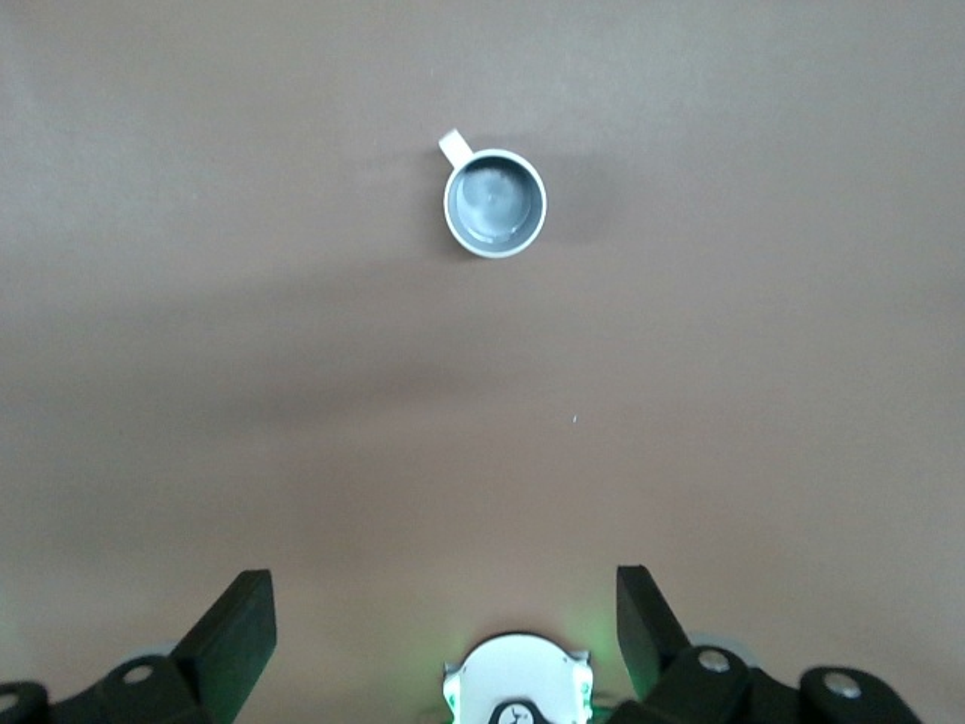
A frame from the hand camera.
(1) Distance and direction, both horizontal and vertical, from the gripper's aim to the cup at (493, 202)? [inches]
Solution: 0.9 right and 6.5 up
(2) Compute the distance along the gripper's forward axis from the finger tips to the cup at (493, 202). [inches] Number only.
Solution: 16.2
